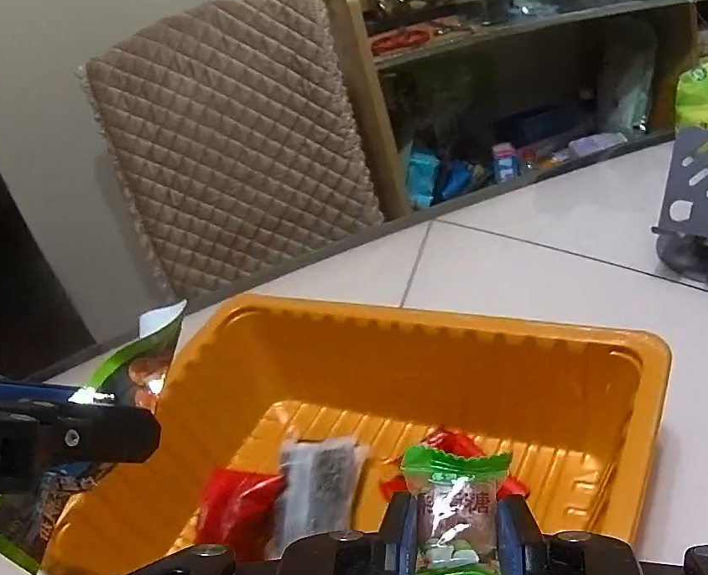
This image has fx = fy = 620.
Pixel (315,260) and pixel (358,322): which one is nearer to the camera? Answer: Pixel (358,322).
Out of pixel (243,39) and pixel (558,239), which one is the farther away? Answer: Pixel (243,39).
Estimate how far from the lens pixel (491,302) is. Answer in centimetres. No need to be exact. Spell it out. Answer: Forty-four centimetres.
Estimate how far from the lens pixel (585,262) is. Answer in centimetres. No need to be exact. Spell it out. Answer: Forty-four centimetres.
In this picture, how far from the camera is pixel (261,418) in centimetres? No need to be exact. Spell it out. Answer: Forty centimetres.
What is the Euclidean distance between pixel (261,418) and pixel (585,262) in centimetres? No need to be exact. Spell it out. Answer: Twenty-six centimetres.
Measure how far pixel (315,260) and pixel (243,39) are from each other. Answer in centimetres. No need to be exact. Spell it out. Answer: Sixty-one centimetres.
